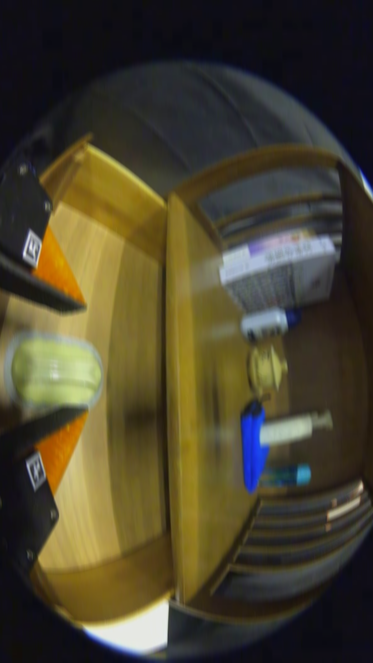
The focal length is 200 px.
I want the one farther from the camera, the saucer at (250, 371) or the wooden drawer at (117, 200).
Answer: saucer
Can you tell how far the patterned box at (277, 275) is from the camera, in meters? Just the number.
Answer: 0.273
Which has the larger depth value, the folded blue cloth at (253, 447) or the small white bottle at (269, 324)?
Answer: small white bottle
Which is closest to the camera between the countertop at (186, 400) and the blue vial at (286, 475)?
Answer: countertop
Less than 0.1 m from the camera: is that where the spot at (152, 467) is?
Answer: no
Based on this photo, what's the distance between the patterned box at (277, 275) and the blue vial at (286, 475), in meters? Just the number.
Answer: 0.322
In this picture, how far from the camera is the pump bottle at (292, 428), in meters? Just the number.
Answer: 0.271
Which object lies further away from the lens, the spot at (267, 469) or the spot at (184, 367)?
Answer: spot at (267, 469)
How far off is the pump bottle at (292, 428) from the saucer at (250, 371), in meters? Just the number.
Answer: 0.135
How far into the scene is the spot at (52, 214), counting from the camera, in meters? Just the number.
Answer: 0.164
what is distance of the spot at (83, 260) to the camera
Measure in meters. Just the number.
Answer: 0.200
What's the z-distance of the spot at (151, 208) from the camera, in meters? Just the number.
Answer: 0.232
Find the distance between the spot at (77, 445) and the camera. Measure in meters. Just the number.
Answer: 0.143
